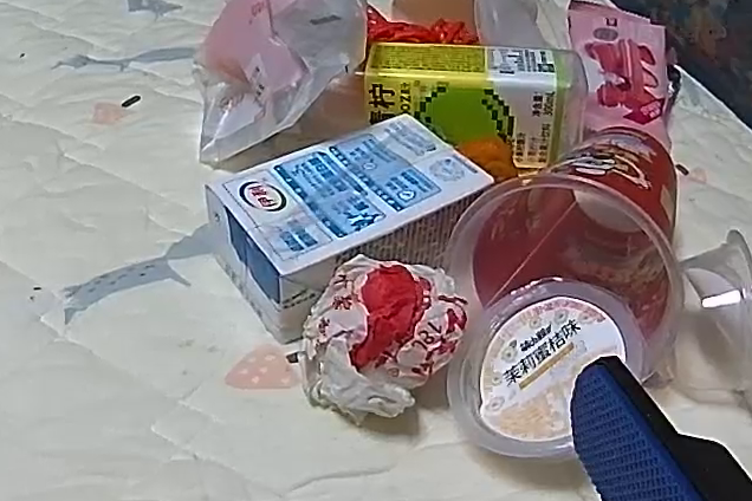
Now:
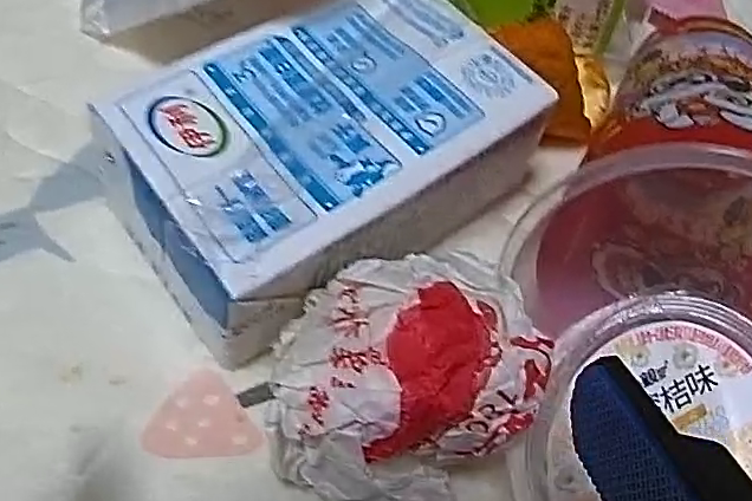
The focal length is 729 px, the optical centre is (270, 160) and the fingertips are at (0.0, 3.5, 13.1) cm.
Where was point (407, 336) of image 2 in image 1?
[372, 285]
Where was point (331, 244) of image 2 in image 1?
[340, 253]
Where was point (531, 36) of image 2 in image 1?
[482, 148]
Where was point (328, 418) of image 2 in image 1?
[328, 332]
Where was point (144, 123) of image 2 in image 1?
[237, 194]
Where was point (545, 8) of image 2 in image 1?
[506, 135]
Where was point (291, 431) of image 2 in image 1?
[311, 353]
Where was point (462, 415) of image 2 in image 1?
[407, 335]
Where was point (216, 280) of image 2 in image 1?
[273, 267]
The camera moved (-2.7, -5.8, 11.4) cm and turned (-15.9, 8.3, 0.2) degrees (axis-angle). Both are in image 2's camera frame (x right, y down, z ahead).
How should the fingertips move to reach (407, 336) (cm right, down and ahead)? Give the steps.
Match in image 1: (372, 285)
Lens distortion: small
Corrected for the turn = (372, 285) rotated by (15.9, -8.3, -0.2) degrees = (265, 80)
Shift in y = 80 − 336 = -256 px
Pixels from centre = 80 − 160 = -80 px
Depth = (focal length × move down − pixels from centre × move ahead) / shift = (729 × (-5.8) − (-80) × 11.4) / (-256) = (-4228.2 − (-912)) / (-256) = -3316.2 / (-256) = 13.0 cm
Right of the camera ≈ 2.5 cm
Down from the camera ≈ 3.3 cm
From the fingertips = (right, down, depth) − fingertips = (2.5, 3.3, 13.0) − (0.0, 3.5, 13.1) = (2.5, -0.2, -0.1) cm
Would the fingertips close on that exact spot? maybe
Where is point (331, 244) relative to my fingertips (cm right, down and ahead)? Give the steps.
Match in image 1: (340, 253)
Lens distortion: small
Corrected for the turn = (340, 253) rotated by (15.9, -8.3, -0.2) degrees = (233, 49)
Shift in y = 49 − 244 = -195 px
Pixels from centre = 49 − 160 = -111 px
Depth = (focal length × move down − pixels from centre × move ahead) / shift = (729 × (-5.8) − (-111) × 11.4) / (-195) = (-4228.2 − (-1265.4)) / (-195) = -2962.8 / (-195) = 15.2 cm
Right of the camera = (x − centre x) × depth / focal length = (331 − 270) × 15.2 / 729 = 1.3 cm
Down from the camera = (y − centre y) × depth / focal length = (244 − 160) × 15.2 / 729 = 1.8 cm
From the fingertips = (right, down, depth) − fingertips = (1.3, 1.8, 15.2) − (0.0, 3.5, 13.1) = (1.3, -1.7, 2.1) cm
Would the fingertips close on that exact spot? no
